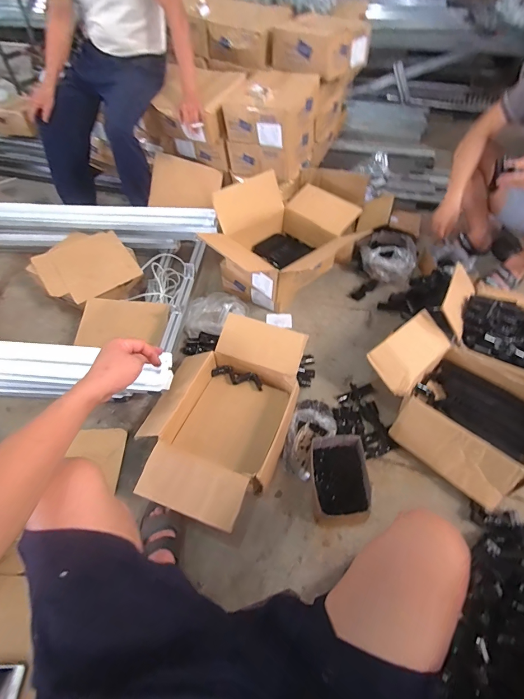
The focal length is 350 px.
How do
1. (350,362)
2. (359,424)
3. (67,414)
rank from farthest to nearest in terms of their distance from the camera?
(350,362), (359,424), (67,414)

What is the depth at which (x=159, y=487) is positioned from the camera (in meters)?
0.87

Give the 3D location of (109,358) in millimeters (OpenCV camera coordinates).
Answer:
(-238, 14, 547)

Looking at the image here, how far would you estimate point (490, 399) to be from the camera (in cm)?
94.3

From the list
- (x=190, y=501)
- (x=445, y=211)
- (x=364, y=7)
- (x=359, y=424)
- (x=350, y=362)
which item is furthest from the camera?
(x=364, y=7)

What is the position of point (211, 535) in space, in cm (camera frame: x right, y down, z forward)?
(-12.9, 47.9, 90.6)

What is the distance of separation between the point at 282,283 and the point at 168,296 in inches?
18.61

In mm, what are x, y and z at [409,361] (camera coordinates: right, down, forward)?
(421, 34, 1001)

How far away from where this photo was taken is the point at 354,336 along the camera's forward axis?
1.27 metres

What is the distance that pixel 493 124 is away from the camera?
1.25 meters

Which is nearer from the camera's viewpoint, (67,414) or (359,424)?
(67,414)

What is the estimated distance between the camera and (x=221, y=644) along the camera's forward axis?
19.12 inches

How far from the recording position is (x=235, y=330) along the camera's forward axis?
107.3 centimetres

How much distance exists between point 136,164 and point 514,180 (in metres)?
1.41

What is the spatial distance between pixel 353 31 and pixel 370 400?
4.950 ft

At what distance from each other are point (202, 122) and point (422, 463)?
1.42 metres

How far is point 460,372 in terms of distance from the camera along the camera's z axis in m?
1.03

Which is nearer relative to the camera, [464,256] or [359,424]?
[359,424]

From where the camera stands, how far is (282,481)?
967mm

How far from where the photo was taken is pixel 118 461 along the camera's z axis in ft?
3.35

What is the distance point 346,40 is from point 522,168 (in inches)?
38.11

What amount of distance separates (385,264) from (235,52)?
1.20m

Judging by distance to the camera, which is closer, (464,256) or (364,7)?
(464,256)
